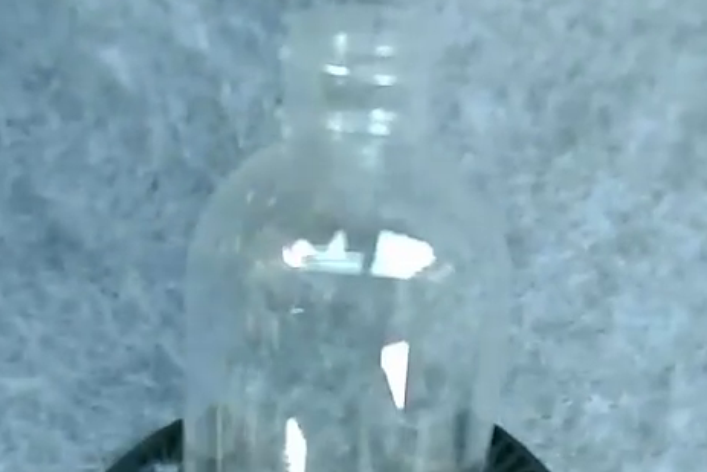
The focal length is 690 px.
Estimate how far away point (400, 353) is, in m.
0.106
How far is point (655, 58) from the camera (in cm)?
10.2
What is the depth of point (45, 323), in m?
0.109
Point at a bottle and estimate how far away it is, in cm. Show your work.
Pixel: (348, 266)
Edges: (187, 336), (505, 341)
Span in the image = sqrt((505 - 187)^2 + (341 - 336)^2) = 318 px
True span: about 5.1 cm
Distance = focal length * true span / span in the image = 690 * 5.1 / 318 = 11.1 cm
